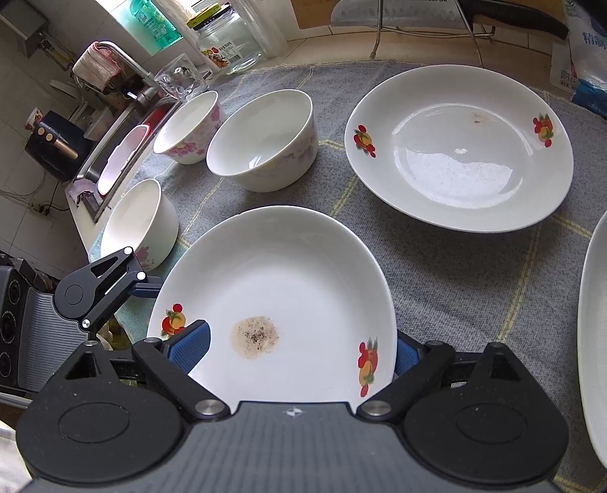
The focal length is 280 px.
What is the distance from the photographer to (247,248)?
16.6cm

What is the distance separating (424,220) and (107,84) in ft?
2.851

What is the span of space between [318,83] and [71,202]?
0.863m

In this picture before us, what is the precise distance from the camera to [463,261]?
0.508ft

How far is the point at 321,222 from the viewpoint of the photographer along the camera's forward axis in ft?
0.479

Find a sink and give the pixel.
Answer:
(125, 151)

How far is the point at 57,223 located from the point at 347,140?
6.592 feet

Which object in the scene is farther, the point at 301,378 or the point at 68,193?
the point at 68,193

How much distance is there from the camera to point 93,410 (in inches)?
1.80

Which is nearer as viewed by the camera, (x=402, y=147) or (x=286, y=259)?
(x=286, y=259)

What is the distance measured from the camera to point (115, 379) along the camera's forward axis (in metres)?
0.064

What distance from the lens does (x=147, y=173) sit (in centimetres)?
41.2

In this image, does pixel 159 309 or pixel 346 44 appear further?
pixel 346 44

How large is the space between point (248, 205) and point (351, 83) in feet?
0.614

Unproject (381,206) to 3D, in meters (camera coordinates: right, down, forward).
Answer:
(0.064, -0.039, 0.198)

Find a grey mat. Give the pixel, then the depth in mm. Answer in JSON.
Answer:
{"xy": [455, 273], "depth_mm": 155}

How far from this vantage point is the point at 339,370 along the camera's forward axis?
0.134m

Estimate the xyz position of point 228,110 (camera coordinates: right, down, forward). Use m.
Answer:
(-0.097, -0.223, 0.376)

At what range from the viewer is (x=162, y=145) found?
33.0 cm
